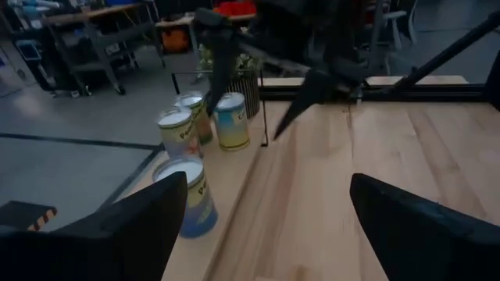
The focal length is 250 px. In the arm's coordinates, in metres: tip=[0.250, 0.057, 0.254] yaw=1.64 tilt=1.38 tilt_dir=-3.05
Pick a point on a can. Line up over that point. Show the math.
Can: pixel (230, 113)
Where the gripper would land: below the image
Error right in the image ~ -0.065 m
Error up in the image ~ 0.341 m
Image right, in the arm's axes = (cos(yaw), sin(yaw)) = (cos(1.64), sin(1.64)) = (-0.069, 0.998)
Image up, in the arm's axes = (-sin(yaw), cos(yaw)) = (-0.998, -0.069)
Move = error right * image right + error up * image up = -0.065 * (-0.069, 0.998) + 0.341 * (-0.998, -0.069) = (-0.336, -0.088) m
Goal = tip + move = (0.250, 0.057) + (-0.336, -0.088) = (-0.086, -0.031) m
Length of the move = sqrt((-0.336)**2 + (-0.088)**2) = 0.347 m
Already lined up (within 0.02 m)? 0.347 >= 0.02, so no
